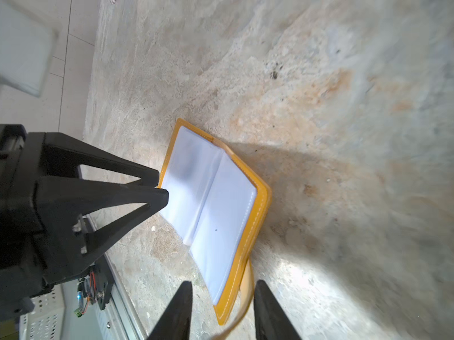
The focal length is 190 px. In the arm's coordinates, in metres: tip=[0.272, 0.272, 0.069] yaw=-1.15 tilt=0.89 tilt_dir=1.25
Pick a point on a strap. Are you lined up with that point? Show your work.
Strap: pixel (247, 285)
Going straight down, the gripper lands at: (277, 260)
Gap right in the picture ≈ -0.021 m
Gap up in the picture ≈ -0.020 m
Picture right, in the arm's axes = (cos(yaw), sin(yaw)) = (cos(-1.15), sin(-1.15)) = (0.408, -0.913)
Picture up, in the arm's axes = (-sin(yaw), cos(yaw)) = (0.913, 0.408)
Move = gap right × picture right + gap up × picture up = -0.021 × (0.408, -0.913) + (-0.020) × (0.913, 0.408) = (-0.027, 0.011) m
Target = tip + move = (0.272, 0.272) + (-0.027, 0.011) = (0.245, 0.283) m
Length of the move = √((-0.027)² + 0.011²) = 0.029 m
Lined up (within 0.02 m)? 0.029 ≥ 0.02, so no
